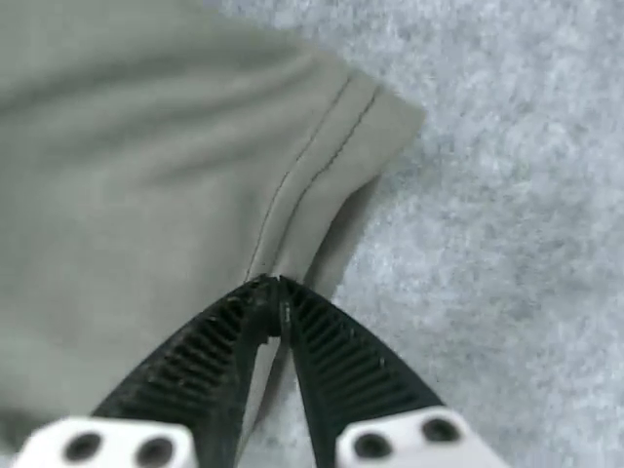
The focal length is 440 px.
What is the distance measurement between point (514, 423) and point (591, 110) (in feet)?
0.40

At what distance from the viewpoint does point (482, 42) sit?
124 millimetres

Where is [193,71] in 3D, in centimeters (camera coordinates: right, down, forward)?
(-3.1, -4.3, 12.3)

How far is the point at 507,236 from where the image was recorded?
0.477 ft

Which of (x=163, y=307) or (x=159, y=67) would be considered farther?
(x=163, y=307)

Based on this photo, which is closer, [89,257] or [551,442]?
[89,257]

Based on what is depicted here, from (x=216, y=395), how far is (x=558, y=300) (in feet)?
0.41

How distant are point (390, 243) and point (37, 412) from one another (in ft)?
0.47

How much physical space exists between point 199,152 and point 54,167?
0.04m

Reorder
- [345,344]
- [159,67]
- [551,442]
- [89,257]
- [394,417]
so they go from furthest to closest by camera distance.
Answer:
1. [551,442]
2. [89,257]
3. [159,67]
4. [345,344]
5. [394,417]

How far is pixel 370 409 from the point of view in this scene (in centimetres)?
8.5

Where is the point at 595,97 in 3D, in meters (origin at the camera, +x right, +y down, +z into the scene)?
(0.084, -0.038, 0.129)

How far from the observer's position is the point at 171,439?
0.07 metres

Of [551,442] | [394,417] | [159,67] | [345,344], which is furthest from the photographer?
[551,442]

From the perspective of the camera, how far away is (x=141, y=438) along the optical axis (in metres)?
0.07

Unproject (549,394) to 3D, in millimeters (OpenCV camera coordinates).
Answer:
(93, 64, 170)

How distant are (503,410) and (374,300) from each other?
7.2 cm

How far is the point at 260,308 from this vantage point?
0.12 meters

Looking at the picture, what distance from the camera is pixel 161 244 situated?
0.466 feet

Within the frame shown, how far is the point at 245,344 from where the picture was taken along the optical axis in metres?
0.11

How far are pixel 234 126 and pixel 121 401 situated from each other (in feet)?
0.26

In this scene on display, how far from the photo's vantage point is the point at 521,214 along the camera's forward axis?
0.14 m

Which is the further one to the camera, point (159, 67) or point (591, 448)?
point (591, 448)
